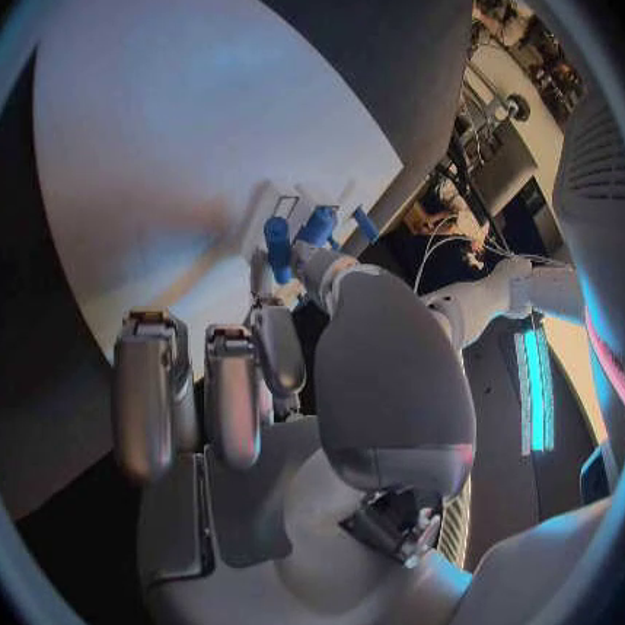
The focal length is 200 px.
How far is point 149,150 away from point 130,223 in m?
0.027

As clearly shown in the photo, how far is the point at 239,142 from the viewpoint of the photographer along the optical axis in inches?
2.85

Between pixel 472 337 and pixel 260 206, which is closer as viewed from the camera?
pixel 260 206

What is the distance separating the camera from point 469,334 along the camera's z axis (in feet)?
1.073

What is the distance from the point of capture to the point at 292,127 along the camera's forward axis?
86 mm

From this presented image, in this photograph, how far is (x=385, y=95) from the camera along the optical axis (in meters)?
0.110

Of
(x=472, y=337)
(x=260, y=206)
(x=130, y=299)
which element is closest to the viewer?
(x=130, y=299)

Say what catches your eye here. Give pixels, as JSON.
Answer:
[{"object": "small blue peg", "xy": [278, 244]}]

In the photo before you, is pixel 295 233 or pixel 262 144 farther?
pixel 295 233

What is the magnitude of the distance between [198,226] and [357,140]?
131 millimetres

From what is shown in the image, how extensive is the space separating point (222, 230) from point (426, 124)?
0.973 ft

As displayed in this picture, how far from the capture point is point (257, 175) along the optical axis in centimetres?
9.6

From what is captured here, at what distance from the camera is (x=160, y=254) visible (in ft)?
0.268

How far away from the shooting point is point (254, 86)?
56 mm

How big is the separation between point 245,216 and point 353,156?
0.105m

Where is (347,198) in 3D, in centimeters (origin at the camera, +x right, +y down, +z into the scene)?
(4.0, -10.2, 20.6)

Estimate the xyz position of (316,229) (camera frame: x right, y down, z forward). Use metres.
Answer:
(0.003, -0.049, 0.141)

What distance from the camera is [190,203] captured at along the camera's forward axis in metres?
0.076
